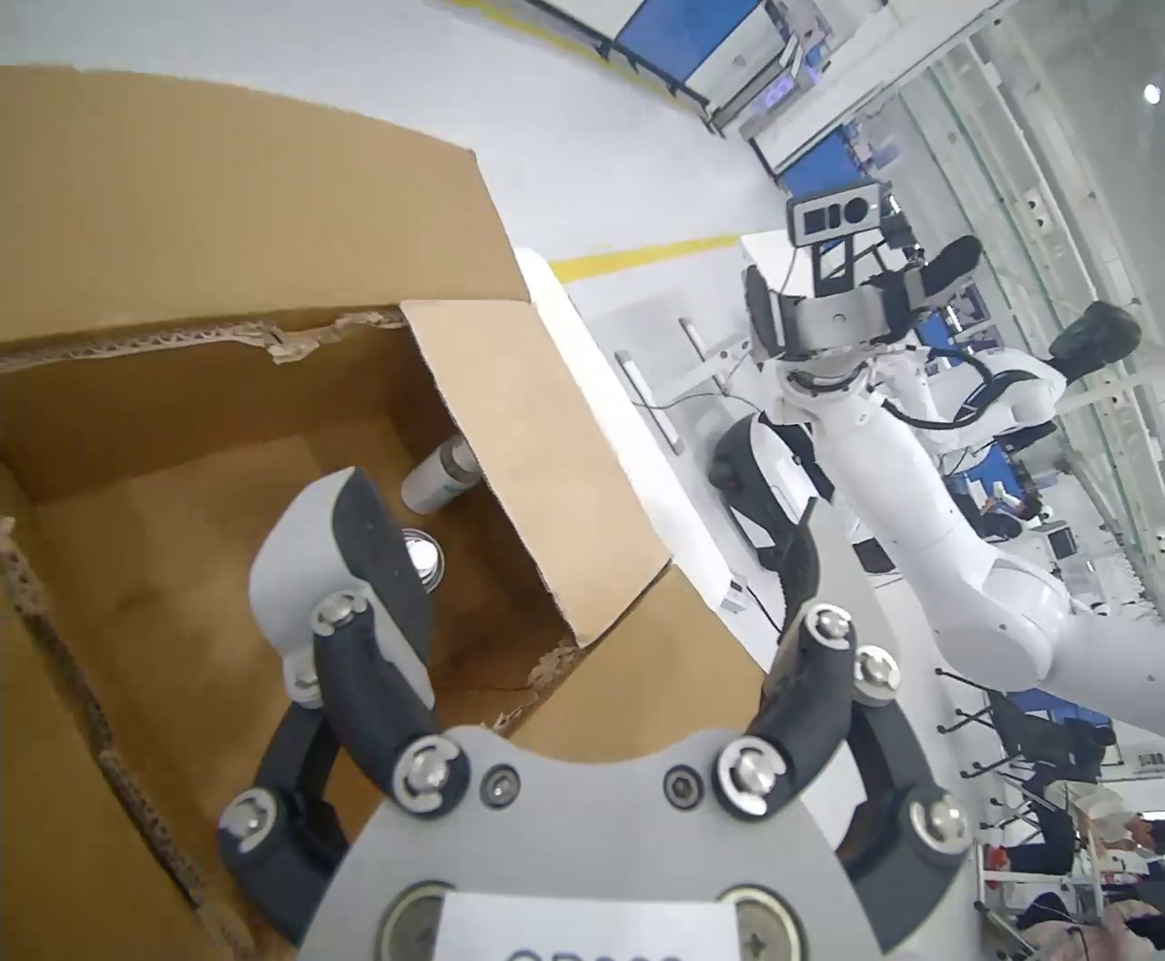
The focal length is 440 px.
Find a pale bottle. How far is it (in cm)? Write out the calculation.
Location: (438, 474)
Endpoints: (426, 457), (452, 498)
Span in pixels = sqrt((452 - 426)**2 + (498 - 457)**2) = 49 px
Real span ~ 3.8 cm
Depth = focal length * real span / span in pixels = 440 * 3.8 / 49 = 34.1 cm
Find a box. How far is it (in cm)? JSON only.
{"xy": [227, 226], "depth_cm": 19.2}
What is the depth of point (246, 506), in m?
0.29
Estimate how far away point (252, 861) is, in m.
0.06
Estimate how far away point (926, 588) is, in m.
0.45
